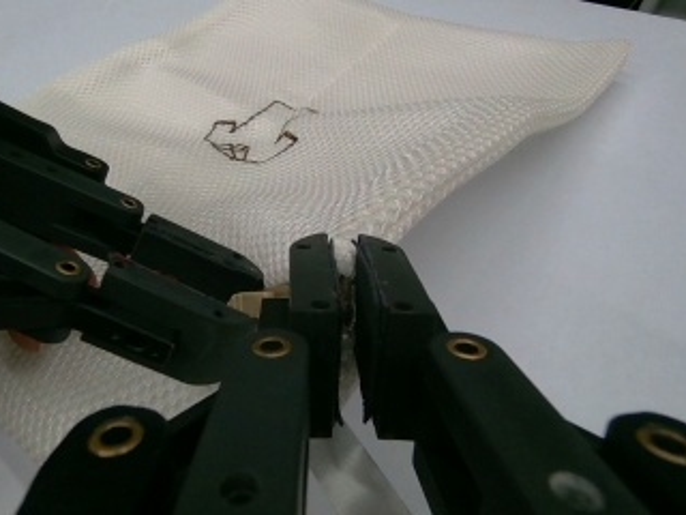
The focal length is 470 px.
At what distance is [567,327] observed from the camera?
20.1cm

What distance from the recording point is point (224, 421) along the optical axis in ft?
0.185

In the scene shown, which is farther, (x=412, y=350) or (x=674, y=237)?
(x=674, y=237)

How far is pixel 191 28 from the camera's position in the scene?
0.361 m

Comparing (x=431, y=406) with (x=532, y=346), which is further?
(x=532, y=346)

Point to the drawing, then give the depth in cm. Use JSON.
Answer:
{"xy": [254, 134], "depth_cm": 27.8}

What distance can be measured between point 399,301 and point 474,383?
0.067 ft

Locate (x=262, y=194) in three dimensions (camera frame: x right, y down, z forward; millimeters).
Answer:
(-40, -32, 231)

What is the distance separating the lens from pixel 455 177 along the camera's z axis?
0.185 meters

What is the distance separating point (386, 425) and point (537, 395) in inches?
1.14

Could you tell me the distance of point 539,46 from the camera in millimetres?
337

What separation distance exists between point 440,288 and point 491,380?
147 mm

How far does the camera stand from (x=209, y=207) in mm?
227

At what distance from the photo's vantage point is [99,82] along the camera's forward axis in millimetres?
308

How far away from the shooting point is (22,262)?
102 mm

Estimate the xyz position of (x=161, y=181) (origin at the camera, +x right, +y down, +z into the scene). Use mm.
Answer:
(-98, -41, 245)

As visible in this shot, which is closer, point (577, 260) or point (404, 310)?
point (404, 310)

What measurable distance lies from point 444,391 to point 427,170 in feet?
0.422
